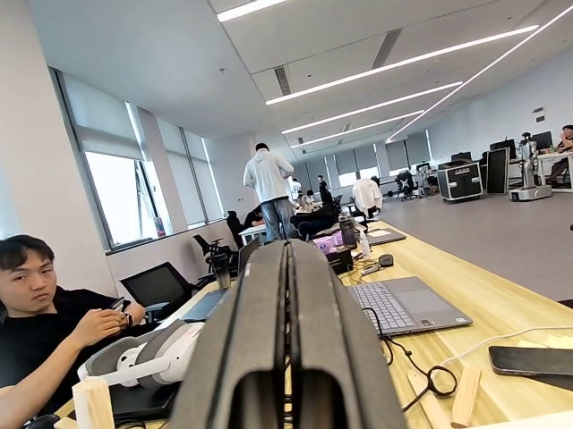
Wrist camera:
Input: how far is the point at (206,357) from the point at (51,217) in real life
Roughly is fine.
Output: The point at (51,217) and the point at (206,357) sit about 1.9 metres from each other.
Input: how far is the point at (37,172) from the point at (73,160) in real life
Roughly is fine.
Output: The point at (73,160) and the point at (37,172) sit about 0.3 metres from each other.
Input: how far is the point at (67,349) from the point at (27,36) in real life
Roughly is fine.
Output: The point at (27,36) and the point at (67,349) sit about 1.9 metres from each other.
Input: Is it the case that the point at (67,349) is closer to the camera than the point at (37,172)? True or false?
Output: True.
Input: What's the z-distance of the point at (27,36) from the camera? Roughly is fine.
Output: The point at (27,36) has a depth from the camera of 1.5 metres.
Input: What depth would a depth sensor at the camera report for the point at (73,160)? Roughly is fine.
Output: The z-distance from the camera to the point at (73,160) is 1.7 metres.
